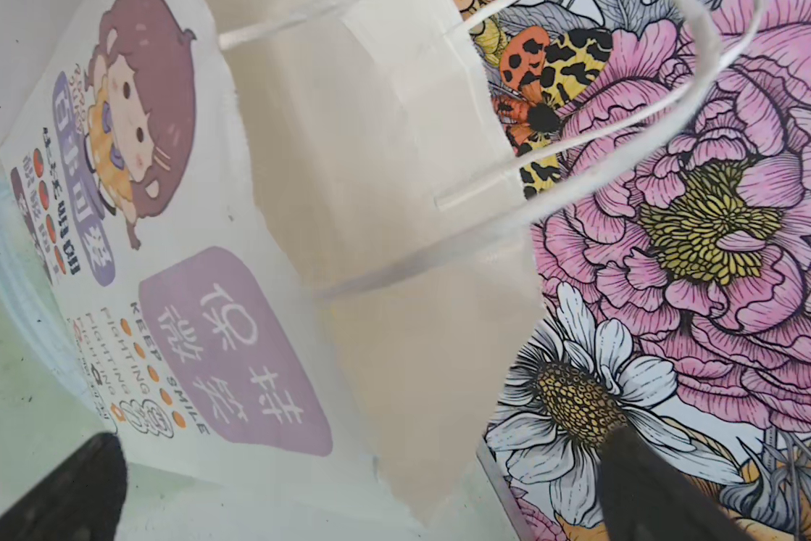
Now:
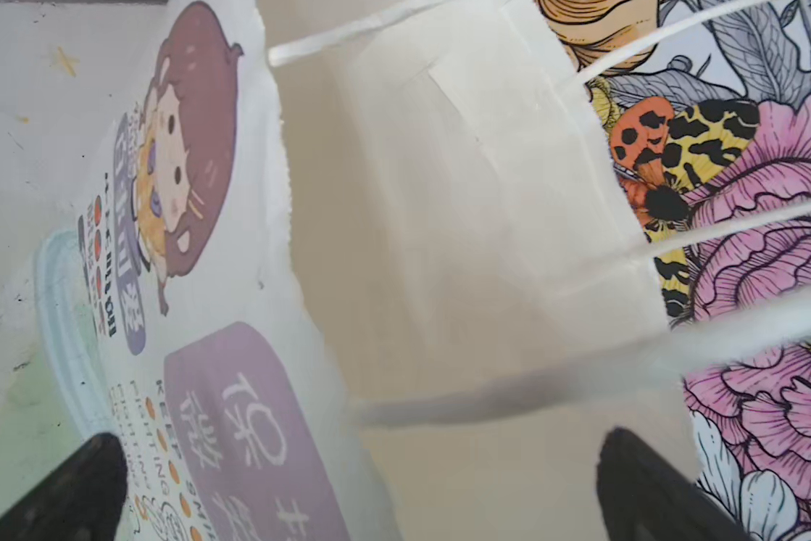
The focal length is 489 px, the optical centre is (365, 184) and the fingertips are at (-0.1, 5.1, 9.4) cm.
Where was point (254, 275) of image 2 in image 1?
[223, 210]
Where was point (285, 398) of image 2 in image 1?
[255, 295]
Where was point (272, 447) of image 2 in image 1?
[245, 332]
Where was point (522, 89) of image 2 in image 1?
[422, 35]
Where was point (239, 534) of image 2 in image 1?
[218, 404]
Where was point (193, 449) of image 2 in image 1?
[174, 349]
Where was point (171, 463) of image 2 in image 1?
[150, 366]
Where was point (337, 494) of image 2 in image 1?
[298, 354]
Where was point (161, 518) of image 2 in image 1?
[142, 413]
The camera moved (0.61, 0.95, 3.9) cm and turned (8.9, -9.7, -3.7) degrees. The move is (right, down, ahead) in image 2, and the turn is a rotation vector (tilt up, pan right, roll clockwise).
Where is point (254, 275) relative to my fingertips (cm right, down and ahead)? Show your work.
Match in image 1: (223, 210)
Lens distortion: small
Without the rotation = (223, 210) rotated by (-8.9, 9.7, 3.7) degrees = (304, 279)
Disparity in x = 304 - 254 = 50 px
Pixels from centre = 304 - 365 = -61 px
Depth = (focal length · move right - pixels from centre · move ahead) / disparity = (489 · 0.61 - (-61) · 3.9) / 50 = (298.29 - (-237.9)) / 50 = 536.19 / 50 = 10.7 cm
Right of the camera = (x - centre x) · depth / focal length = (254 - 365) · 10.7 / 489 = -2.4 cm
Down from the camera = (y - centre y) · depth / focal length = (275 - 184) · 10.7 / 489 = 2.0 cm
From the fingertips = (right, down, depth) - fingertips = (-2.4, 2.0, 10.7) - (-0.1, 5.1, 9.4) = (-2.3, -3.1, 1.3) cm
If I closed now, would that point be between the fingertips? no
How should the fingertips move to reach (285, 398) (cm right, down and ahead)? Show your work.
Match in image 1: (255, 295)
Lens distortion: small
Without the rotation = (255, 295) rotated by (-8.9, 9.7, 3.7) degrees = (327, 370)
Disparity in x = 327 - 285 = 42 px
Pixels from centre = 327 - 365 = -38 px
Depth = (focal length · move right - pixels from centre · move ahead) / disparity = (489 · 0.61 - (-38) · 3.9) / 42 = (298.29 - (-148.2)) / 42 = 446.49 / 42 = 10.6 cm
Right of the camera ≈ -1.7 cm
Down from the camera ≈ 4.3 cm
From the fingertips = (right, down, depth) - fingertips = (-1.7, 4.3, 10.6) - (-0.1, 5.1, 9.4) = (-1.6, -0.8, 1.2) cm
If I closed now, would that point be between the fingertips? maybe
